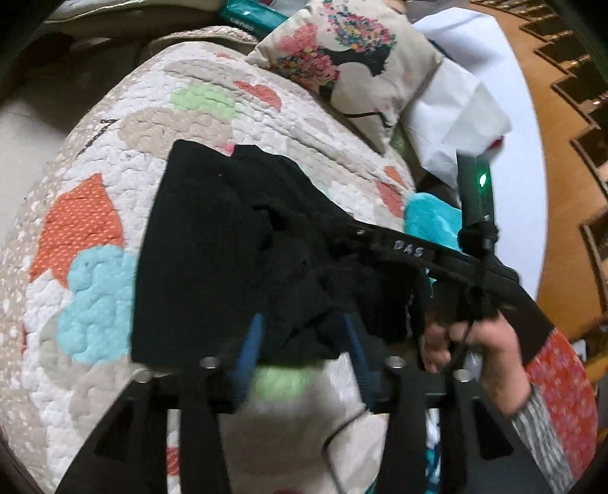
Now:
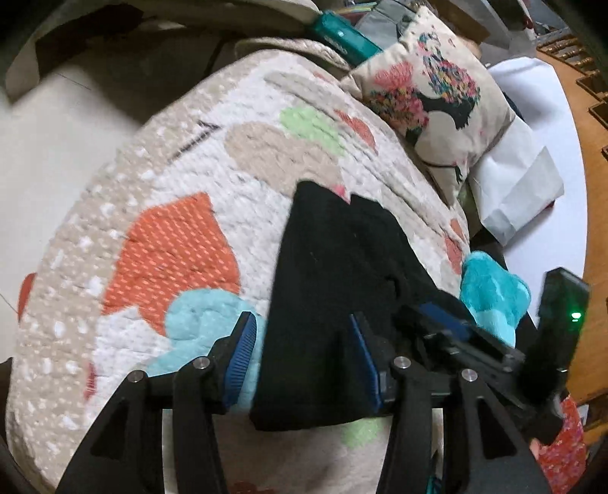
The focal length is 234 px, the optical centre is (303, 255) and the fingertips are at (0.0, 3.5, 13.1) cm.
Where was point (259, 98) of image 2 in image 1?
[155, 87]
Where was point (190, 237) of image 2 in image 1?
[87, 208]
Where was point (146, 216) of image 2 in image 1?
[58, 201]
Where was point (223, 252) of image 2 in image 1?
[111, 215]
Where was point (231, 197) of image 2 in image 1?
[119, 172]
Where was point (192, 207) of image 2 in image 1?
[89, 186]
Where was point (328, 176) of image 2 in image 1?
[217, 137]
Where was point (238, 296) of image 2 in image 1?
[123, 248]
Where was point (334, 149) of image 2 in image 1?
[228, 114]
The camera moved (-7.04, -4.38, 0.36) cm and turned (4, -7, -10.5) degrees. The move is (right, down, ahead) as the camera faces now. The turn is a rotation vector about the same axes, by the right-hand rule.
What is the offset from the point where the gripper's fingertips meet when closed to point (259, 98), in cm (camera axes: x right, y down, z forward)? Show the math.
Same point in image 1: (155, 87)
Lens distortion: too large to triangulate
Depth ≈ 22.1 cm
Right of the camera ≈ -5.0 cm
Down from the camera ≈ -18.1 cm
From the fingertips = (right, down, depth) - fingertips = (-5.0, -18.1, 22.1) - (0.0, 3.5, 13.1) = (-5.0, -21.6, 9.0) cm
If I closed now, would that point be between the fingertips? no
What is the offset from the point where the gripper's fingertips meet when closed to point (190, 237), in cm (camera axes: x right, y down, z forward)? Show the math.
Same point in image 1: (87, 208)
Lens distortion: too large to triangulate
Depth ≈ 13.9 cm
Right of the camera ≈ -7.3 cm
Down from the camera ≈ -1.2 cm
From the fingertips = (right, down, depth) - fingertips = (-7.3, -1.2, 13.9) - (0.0, 3.5, 13.1) = (-7.3, -4.7, 0.8) cm
If I closed now, would that point be between the fingertips? no
